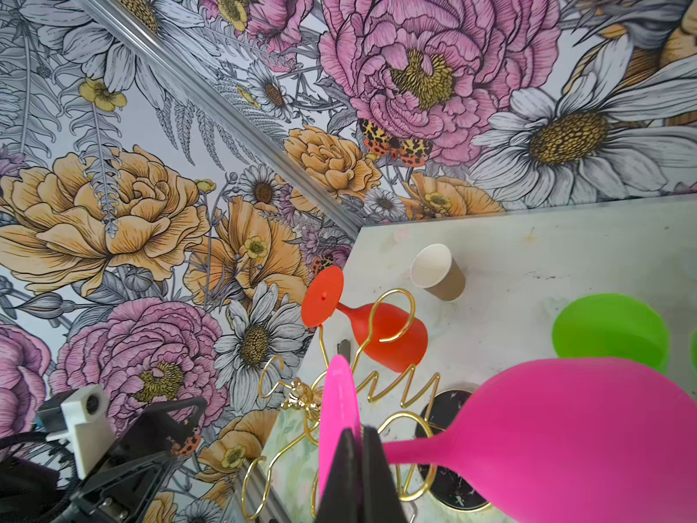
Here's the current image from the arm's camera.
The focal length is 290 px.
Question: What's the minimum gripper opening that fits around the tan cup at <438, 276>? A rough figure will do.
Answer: Close to 10 cm.

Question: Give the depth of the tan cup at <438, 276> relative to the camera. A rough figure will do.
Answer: Approximately 53 cm.

